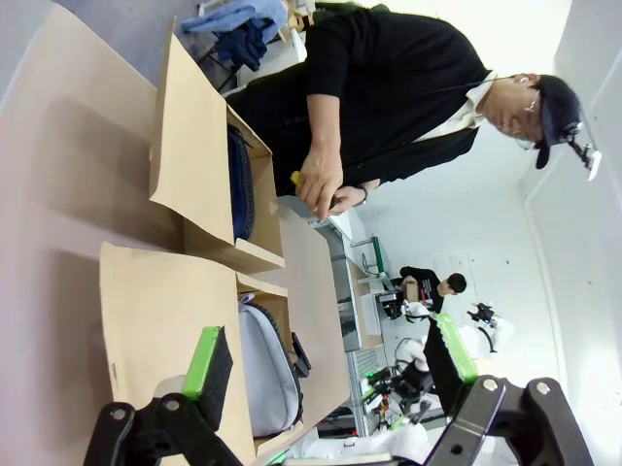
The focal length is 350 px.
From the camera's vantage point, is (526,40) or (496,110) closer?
(496,110)

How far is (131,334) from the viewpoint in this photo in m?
0.268

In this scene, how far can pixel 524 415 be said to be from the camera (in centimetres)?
8.2

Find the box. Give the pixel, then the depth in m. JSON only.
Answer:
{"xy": [160, 321], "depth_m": 0.303}

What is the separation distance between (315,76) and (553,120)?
21.01 inches

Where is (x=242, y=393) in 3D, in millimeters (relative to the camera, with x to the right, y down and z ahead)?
(-81, 185, 387)

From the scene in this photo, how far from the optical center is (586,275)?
2570 mm

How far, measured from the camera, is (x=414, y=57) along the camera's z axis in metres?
0.640

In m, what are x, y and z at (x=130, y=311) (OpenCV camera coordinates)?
(-0.157, 0.064, 0.276)

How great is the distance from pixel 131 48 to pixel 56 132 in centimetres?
156.3

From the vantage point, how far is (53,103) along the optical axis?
0.290 metres

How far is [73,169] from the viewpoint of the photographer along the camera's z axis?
0.314m

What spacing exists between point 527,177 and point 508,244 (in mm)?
834

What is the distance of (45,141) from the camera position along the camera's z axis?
0.911 ft

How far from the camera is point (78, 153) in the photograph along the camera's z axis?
0.323 m

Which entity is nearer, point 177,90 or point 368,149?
point 177,90

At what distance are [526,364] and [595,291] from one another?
108.2 cm

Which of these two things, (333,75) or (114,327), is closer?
(114,327)
